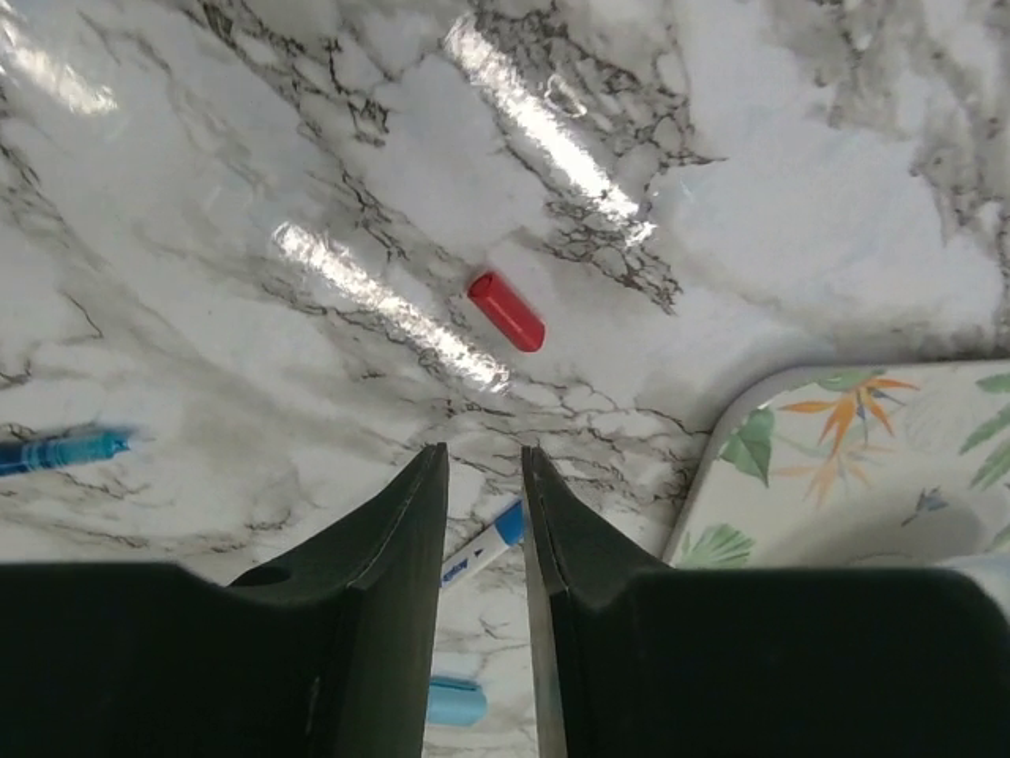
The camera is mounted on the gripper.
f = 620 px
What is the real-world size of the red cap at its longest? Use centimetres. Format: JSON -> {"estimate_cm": 3}
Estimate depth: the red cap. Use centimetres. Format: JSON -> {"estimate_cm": 21}
